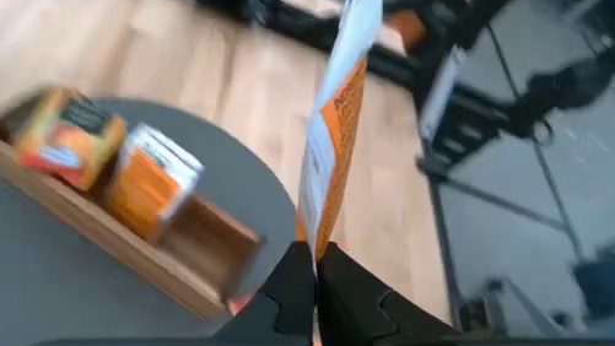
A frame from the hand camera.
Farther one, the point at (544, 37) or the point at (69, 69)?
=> the point at (544, 37)
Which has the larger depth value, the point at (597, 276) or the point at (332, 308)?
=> the point at (597, 276)
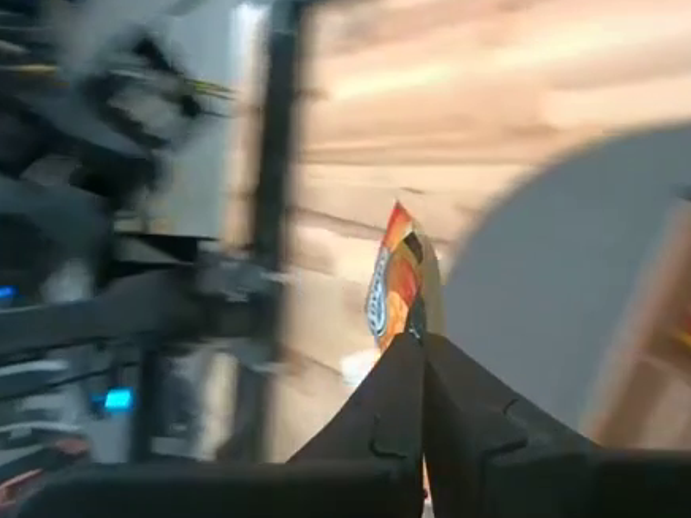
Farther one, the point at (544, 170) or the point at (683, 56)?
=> the point at (544, 170)
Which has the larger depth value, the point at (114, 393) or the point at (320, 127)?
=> the point at (114, 393)
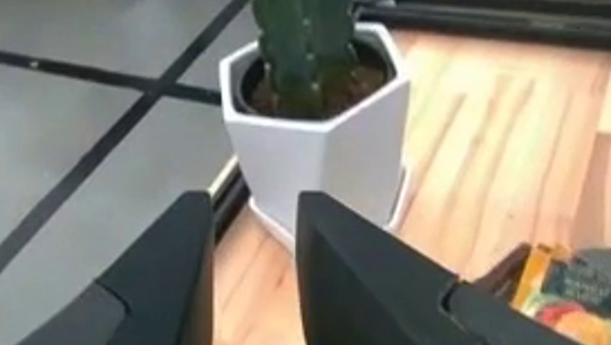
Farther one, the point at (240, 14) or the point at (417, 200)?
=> the point at (240, 14)
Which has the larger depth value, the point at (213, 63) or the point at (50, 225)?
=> the point at (213, 63)
